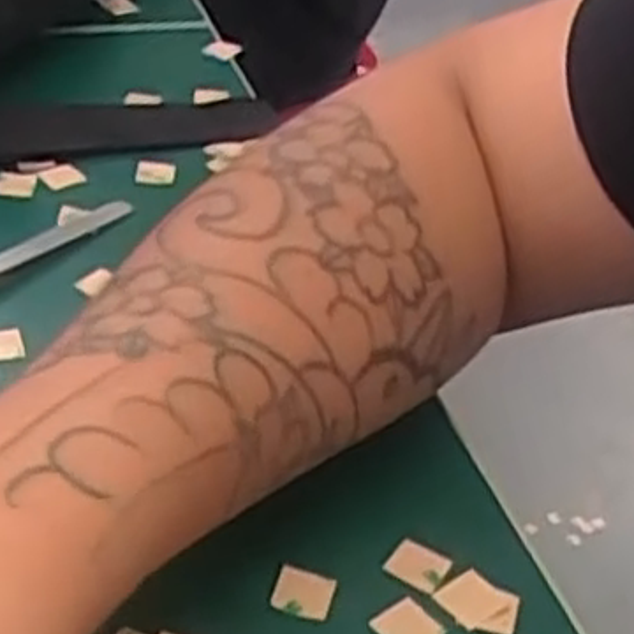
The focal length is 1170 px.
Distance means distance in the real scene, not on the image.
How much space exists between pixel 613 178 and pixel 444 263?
5.2 centimetres

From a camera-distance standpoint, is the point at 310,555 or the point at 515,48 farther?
the point at 515,48

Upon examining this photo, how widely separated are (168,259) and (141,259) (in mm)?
13

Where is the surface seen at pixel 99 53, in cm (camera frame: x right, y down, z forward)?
(-11.1, -13.3, 60.1)

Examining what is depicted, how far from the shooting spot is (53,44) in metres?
0.582

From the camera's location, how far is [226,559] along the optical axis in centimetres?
31.6

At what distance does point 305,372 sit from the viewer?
0.300 m

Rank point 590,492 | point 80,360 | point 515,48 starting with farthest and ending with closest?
point 590,492, point 515,48, point 80,360

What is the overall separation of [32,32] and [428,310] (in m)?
0.318

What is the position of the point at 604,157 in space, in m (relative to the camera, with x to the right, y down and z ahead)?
(0.080, -0.044, 0.335)

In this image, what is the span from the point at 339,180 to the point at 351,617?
120 mm

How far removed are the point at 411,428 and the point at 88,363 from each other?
0.121 meters

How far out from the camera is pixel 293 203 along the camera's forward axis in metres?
0.322

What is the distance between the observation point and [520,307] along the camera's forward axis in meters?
0.390

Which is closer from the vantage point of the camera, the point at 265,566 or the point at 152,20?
the point at 265,566

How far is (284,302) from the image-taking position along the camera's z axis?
11.89 inches

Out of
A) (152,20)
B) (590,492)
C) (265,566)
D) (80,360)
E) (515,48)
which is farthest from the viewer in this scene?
(590,492)

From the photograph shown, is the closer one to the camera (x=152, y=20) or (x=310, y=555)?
(x=310, y=555)

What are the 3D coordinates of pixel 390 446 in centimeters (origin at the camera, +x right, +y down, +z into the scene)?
(2.2, 3.9, 35.4)

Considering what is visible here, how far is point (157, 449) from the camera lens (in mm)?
256

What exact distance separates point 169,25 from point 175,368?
15.13 inches

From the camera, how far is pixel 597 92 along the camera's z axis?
0.338 m

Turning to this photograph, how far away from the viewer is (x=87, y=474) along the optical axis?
0.795ft
